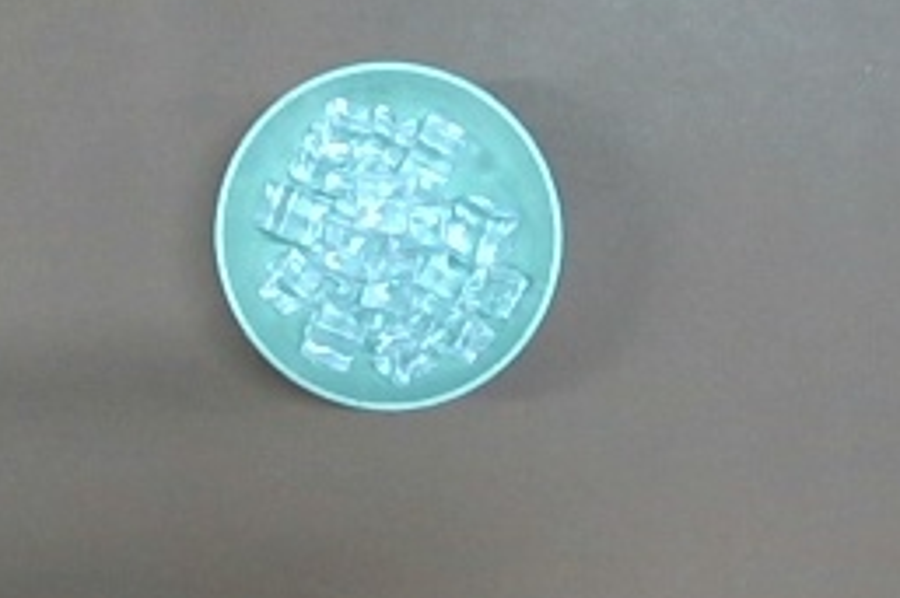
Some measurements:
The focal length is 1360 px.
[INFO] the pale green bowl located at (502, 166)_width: 14 centimeters
